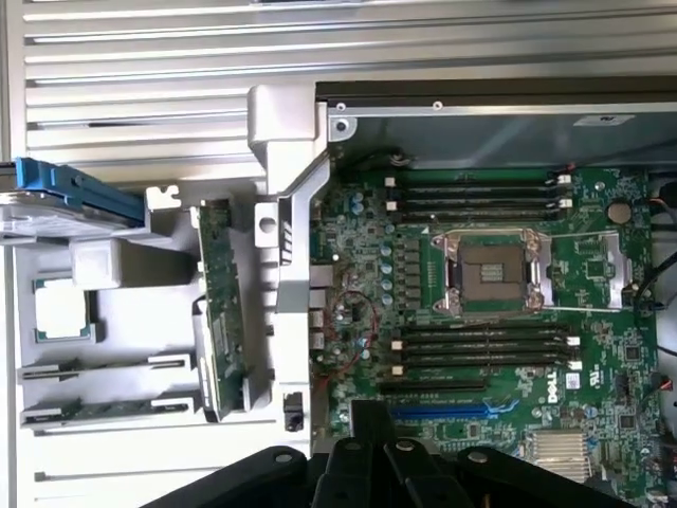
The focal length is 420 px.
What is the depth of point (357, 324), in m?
0.361
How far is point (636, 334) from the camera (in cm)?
36.0
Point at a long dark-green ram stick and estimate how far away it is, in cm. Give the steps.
Position in the image: (223, 318)
Edges: (213, 202), (233, 409)
Size in the image = sqrt((233 - 213)**2 + (409 - 202)**2) = 208 px
True size ~ 15.9 cm
Distance from the camera = focal length * true size / size in the image = 420 * 15.9 / 208 = 32.1 cm
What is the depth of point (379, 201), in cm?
36.4
